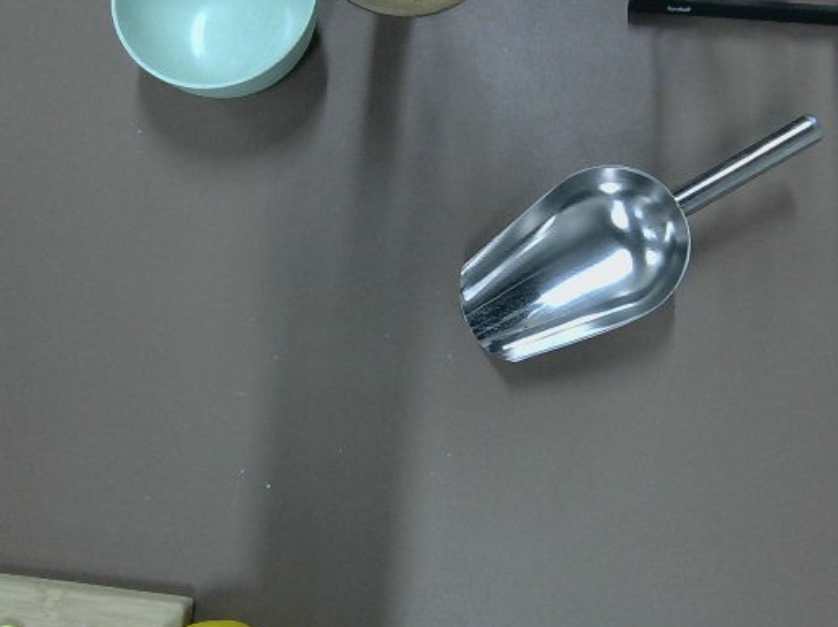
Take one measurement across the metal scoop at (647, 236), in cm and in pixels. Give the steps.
True span ≈ 8.3 cm
Edges: (620, 167), (670, 293)
Span in the image = √((670 - 620)² + (293 - 167)²) = 136 px
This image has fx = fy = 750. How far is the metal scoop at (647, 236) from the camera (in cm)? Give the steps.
Depth = focal length · true span / span in the image = 750 · 8.3 / 136 = 45.8 cm
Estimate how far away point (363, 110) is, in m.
0.52
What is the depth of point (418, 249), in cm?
50.1
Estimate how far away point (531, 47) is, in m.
0.52
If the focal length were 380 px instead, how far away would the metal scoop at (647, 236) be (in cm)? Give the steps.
Depth = focal length · true span / span in the image = 380 · 8.3 / 136 = 23.2 cm
